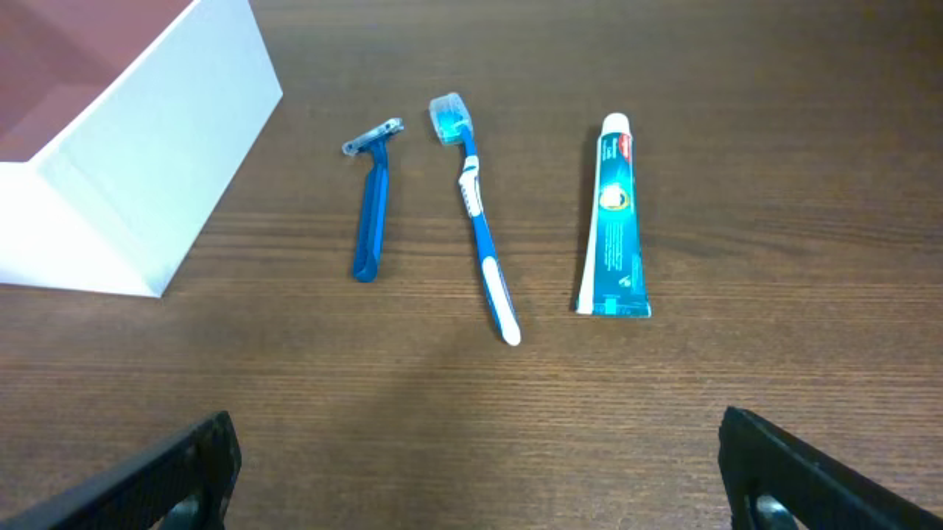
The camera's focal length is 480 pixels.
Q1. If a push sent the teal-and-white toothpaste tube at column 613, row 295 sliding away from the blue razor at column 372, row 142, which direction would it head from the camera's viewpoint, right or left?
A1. right

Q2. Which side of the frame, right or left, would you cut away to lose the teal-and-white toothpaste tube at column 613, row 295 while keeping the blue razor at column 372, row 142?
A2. right

